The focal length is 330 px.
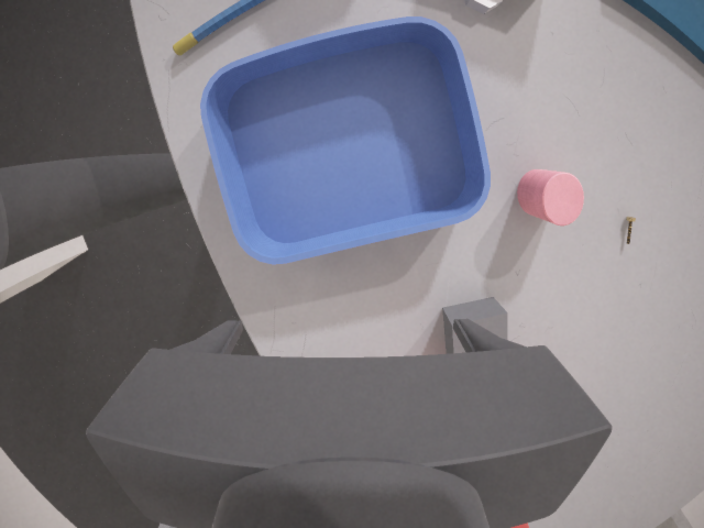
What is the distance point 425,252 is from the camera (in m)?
0.182

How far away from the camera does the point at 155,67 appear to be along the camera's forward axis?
14.8 cm

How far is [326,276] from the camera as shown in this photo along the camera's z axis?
0.187 metres

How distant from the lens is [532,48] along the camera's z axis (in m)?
0.143

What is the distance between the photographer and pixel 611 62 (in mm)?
140

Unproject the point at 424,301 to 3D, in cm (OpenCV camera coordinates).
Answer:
(4.2, 2.2, 19.1)

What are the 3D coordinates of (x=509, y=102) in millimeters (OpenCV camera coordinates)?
(87, -89, 154)

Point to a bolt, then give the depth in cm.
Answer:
[629, 228], 16.9 cm

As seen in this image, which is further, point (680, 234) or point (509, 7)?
point (680, 234)

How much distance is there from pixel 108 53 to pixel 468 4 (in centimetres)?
126.2

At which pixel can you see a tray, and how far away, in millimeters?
(347, 139), 160 millimeters

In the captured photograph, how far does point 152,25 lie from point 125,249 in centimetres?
109.4

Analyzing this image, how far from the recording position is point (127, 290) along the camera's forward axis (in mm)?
1040

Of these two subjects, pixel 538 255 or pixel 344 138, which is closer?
pixel 344 138

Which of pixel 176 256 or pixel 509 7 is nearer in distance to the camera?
pixel 509 7

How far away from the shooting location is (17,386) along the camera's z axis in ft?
4.243

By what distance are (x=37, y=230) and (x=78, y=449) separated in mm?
2332

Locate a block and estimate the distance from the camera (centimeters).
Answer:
(479, 314), 17.5 centimeters

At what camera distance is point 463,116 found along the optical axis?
0.141m

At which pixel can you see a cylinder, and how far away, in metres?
(551, 196), 0.141 metres

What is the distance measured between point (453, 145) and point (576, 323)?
0.154 m
